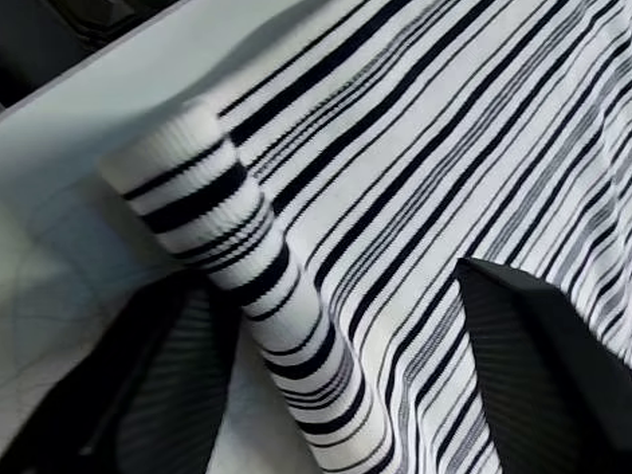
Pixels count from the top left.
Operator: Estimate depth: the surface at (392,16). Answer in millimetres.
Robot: The distance from the camera to the surface at (392,16) is 119 mm.
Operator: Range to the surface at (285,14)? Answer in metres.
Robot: The range from the camera to the surface at (285,14) is 0.102 m.
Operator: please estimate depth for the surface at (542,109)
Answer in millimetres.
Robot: The distance between the lens and the surface at (542,109) is 165 mm.
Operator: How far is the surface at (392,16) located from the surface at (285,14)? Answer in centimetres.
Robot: The surface at (285,14) lies at a distance from the surface at (392,16) of about 3.5 cm.
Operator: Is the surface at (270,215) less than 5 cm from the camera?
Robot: no
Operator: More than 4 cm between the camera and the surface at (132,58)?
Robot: yes
